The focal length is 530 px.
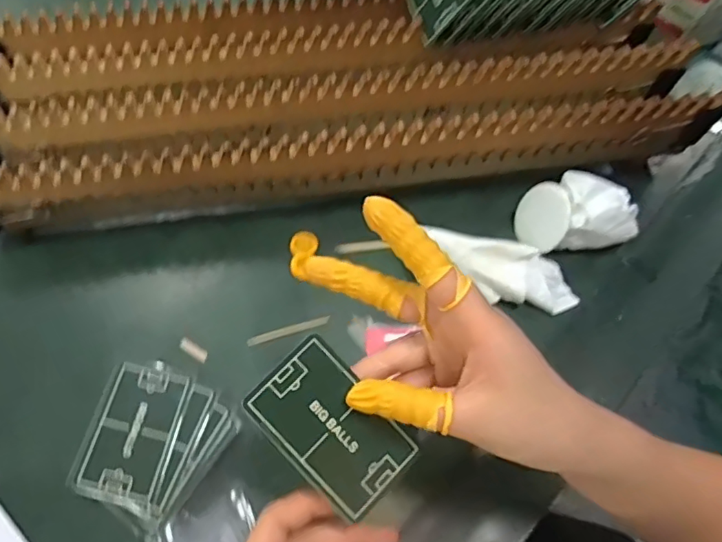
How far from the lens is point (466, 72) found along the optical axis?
1.425 feet

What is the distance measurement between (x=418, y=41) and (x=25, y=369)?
406 mm

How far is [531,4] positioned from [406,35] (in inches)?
3.87

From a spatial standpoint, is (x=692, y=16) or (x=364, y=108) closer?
(x=364, y=108)

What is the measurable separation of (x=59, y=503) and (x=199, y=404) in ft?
0.345

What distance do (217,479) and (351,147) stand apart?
247mm

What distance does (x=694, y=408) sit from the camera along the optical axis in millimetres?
1201

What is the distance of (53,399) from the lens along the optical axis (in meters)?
0.349

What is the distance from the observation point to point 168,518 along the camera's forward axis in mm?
312

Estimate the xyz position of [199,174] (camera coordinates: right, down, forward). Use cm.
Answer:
(-11.9, -7.0, 37.4)

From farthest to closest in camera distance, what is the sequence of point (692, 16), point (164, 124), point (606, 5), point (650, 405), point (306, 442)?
point (650, 405)
point (692, 16)
point (606, 5)
point (164, 124)
point (306, 442)

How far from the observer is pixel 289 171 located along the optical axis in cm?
39.2

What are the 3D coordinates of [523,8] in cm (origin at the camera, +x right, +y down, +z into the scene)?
(12.6, -21.0, 44.7)

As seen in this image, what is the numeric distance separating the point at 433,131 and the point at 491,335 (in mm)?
193

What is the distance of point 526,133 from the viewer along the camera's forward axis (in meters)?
0.420

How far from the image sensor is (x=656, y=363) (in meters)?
1.211

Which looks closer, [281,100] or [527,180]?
[281,100]

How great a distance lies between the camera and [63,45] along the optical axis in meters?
0.418

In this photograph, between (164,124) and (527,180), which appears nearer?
(164,124)

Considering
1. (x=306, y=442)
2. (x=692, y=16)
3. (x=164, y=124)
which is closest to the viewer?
(x=306, y=442)

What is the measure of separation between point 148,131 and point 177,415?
218 mm

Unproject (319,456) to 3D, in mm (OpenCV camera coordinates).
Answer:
(-23, 94, 268)

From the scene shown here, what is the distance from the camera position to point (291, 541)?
272 millimetres
